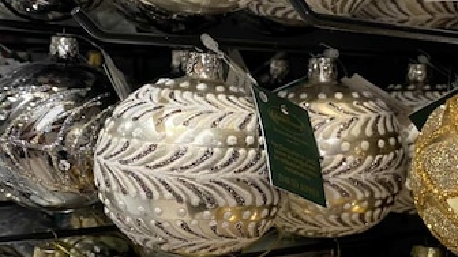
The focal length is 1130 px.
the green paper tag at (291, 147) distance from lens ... 47.7 centimetres
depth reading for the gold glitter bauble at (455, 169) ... 46.8 centimetres
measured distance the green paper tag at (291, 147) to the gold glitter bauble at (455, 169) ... 7.0 centimetres
